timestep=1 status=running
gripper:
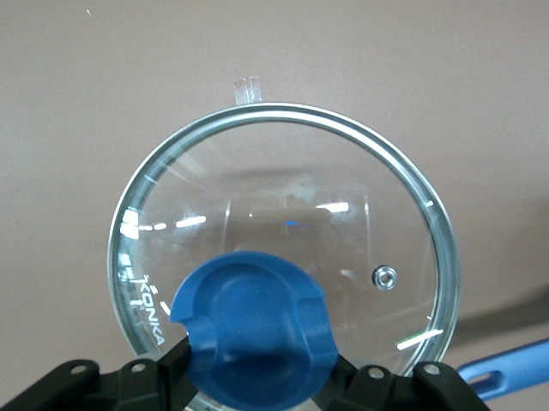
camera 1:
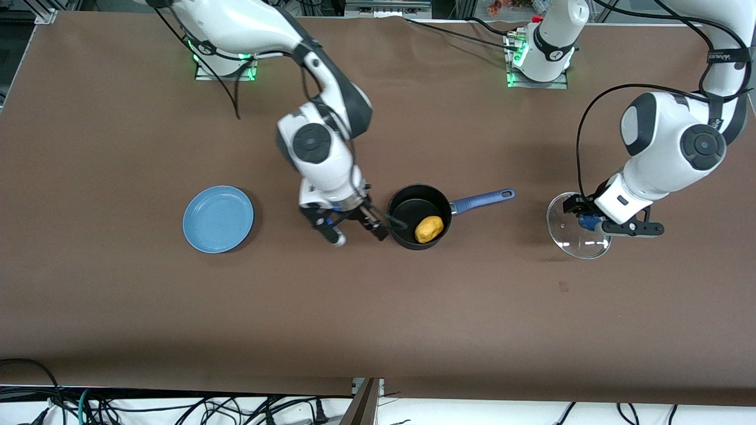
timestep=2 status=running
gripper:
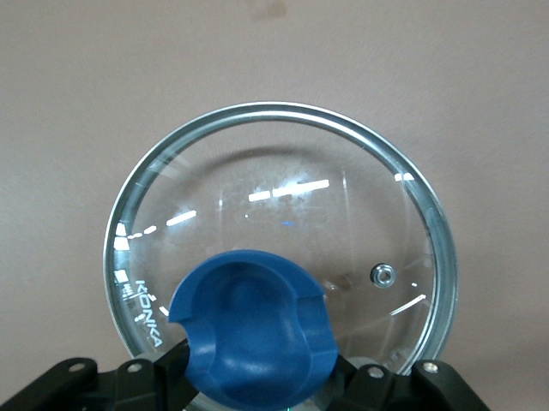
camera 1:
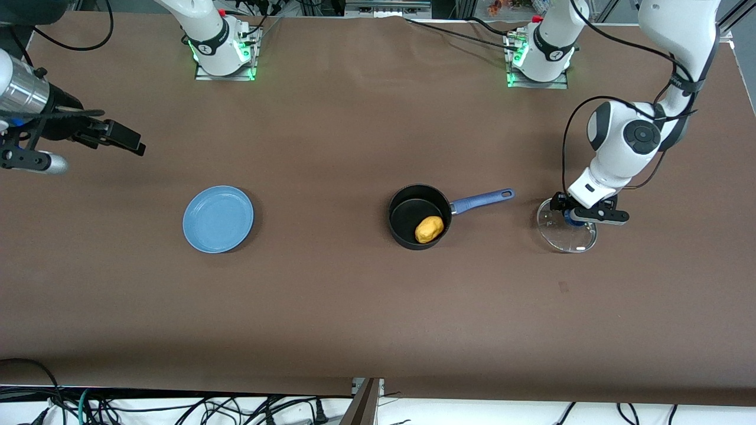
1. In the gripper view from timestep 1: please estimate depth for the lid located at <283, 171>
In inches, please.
12.5
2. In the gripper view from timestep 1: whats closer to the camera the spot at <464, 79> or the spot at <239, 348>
spot at <239, 348>
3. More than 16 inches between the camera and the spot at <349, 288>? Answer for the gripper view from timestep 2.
No.
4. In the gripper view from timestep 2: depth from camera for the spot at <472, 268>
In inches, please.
7.4
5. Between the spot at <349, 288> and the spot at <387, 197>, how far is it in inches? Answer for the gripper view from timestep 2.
2.1
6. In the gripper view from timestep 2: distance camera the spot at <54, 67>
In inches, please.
8.1
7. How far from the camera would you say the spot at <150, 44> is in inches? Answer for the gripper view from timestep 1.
11.7
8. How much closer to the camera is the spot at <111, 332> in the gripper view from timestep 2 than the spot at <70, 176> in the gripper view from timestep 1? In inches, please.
4.3
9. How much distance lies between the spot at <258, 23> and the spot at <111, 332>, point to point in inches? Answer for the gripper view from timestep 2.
8.2
